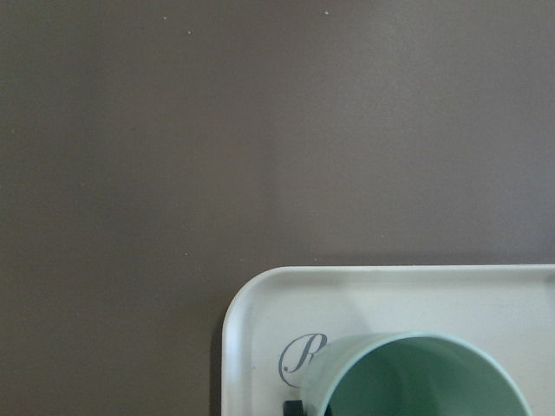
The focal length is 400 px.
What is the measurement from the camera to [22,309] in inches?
8.22

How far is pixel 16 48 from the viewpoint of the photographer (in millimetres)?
234

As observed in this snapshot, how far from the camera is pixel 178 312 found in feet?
0.707

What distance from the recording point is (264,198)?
0.231 metres

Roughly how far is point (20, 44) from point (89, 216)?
0.112m

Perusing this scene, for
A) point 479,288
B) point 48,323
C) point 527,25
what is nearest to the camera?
point 48,323

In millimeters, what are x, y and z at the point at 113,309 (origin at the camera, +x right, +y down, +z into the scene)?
(-87, 53, 213)

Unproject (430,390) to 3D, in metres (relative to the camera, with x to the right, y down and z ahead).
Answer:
(0.077, 0.091, 0.204)

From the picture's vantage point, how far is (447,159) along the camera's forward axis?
0.246 metres

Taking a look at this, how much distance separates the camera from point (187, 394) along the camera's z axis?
209 millimetres

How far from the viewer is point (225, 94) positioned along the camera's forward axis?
0.240m

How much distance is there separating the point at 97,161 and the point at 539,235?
0.263 meters

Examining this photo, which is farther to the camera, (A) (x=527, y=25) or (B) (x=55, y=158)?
(A) (x=527, y=25)

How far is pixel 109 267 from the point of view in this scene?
21.6 centimetres

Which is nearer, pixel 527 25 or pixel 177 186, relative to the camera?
pixel 177 186

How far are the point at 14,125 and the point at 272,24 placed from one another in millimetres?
162

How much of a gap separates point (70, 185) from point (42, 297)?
6.2cm

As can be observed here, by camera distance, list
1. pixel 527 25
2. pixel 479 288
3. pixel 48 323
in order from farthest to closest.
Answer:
1. pixel 527 25
2. pixel 479 288
3. pixel 48 323

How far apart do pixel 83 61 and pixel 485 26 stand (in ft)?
0.837

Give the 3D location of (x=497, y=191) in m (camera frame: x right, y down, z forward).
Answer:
(0.133, -0.012, 0.245)

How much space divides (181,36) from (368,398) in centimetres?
23.3

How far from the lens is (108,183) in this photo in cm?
22.5

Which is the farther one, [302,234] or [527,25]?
[527,25]
